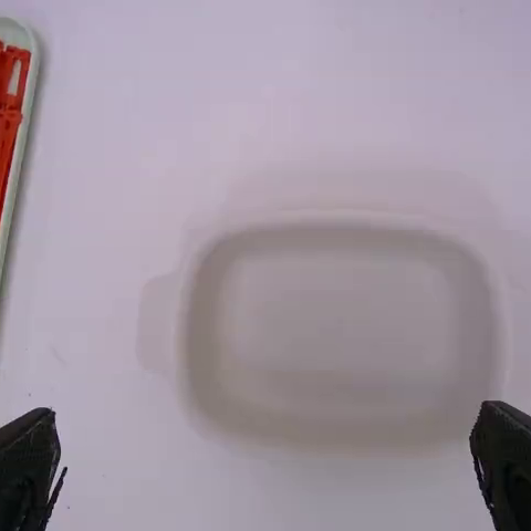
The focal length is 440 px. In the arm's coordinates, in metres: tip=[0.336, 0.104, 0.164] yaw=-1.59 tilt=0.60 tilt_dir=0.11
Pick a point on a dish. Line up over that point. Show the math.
Dish: pixel (336, 321)
Going straight down, the gripper lands at: (295, 365)
Error right in the picture: about 0.028 m
Error up in the picture: about 0.030 m
Picture right, in the arm's axes = (cos(yaw), sin(yaw)) = (cos(-1.59), sin(-1.59)) = (-0.019, -1.000)
Picture up, in the arm's axes = (-sin(yaw), cos(yaw)) = (1.000, -0.019)
Move = error right * picture right + error up * picture up = 0.028 * (-0.019, -1.000) + 0.030 * (1.000, -0.019) = (0.029, -0.029) m
Target = tip + move = (0.336, 0.104) + (0.029, -0.029) = (0.365, 0.075) m
Length of the move = sqrt(0.029^2 + (-0.029)^2) = 0.041 m
Lined up already (within 0.02 m)? 0.041 >= 0.02, so no
